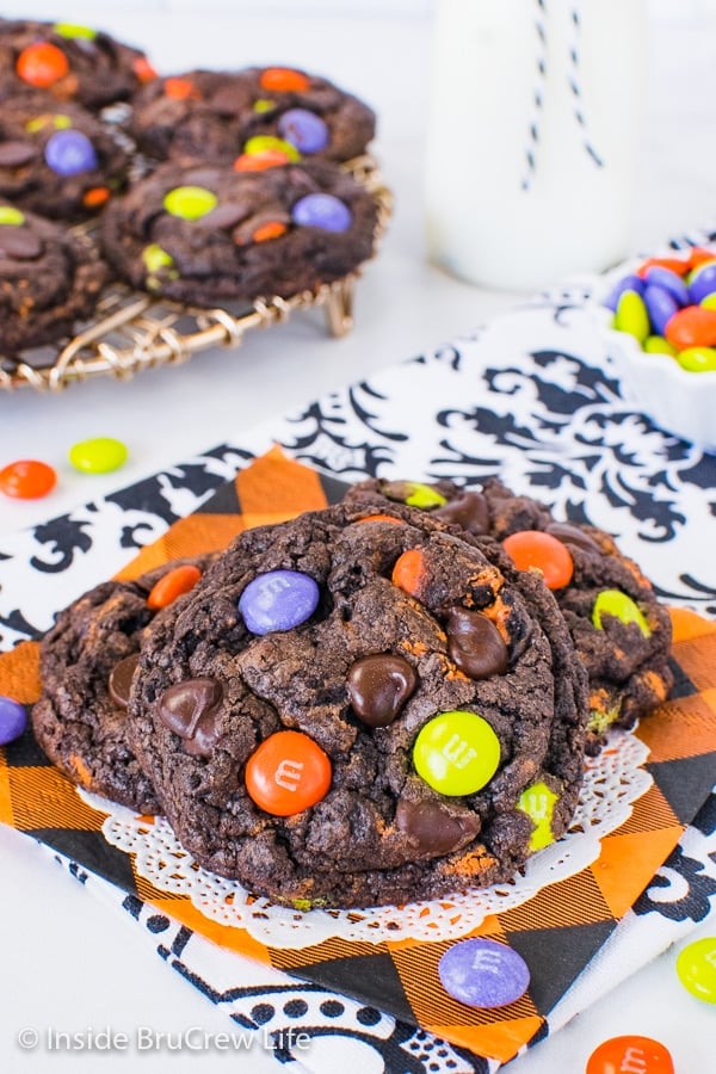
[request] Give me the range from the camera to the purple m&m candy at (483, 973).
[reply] 29.0 cm.
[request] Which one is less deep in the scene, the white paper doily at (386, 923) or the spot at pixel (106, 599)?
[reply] The white paper doily at (386, 923).
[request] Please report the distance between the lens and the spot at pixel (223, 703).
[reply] 30.7 cm.
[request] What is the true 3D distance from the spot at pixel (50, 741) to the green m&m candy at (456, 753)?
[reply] 7.3 cm.
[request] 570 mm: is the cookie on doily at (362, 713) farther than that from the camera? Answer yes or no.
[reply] No.
